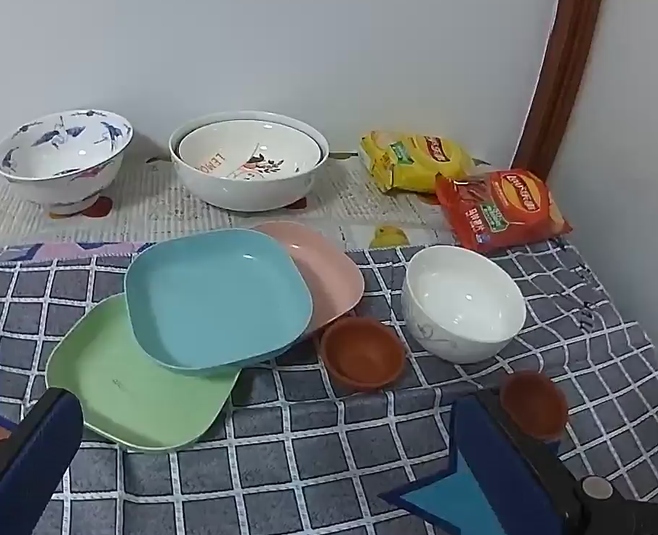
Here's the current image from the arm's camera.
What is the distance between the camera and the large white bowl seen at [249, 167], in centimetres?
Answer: 58.9 cm or so.
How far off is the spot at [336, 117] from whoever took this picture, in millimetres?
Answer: It's about 659 mm away.
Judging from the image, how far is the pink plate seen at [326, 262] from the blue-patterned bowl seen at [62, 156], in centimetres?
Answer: Just about 38.8 cm.
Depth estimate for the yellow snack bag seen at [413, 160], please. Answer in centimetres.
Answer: The depth is 60.3 cm.
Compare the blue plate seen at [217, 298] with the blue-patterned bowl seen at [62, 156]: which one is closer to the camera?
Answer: The blue plate is closer to the camera.
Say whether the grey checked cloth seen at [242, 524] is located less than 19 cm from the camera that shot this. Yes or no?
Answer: no
